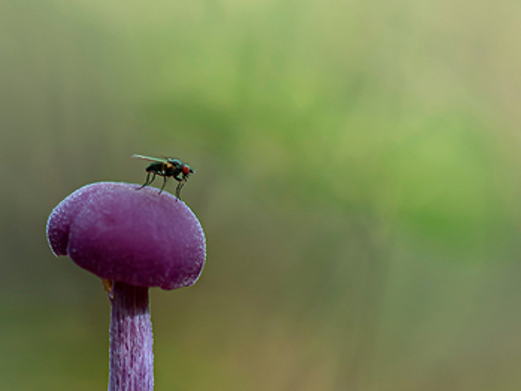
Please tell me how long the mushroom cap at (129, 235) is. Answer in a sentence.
The length of the mushroom cap at (129, 235) is about 0.8 inches.
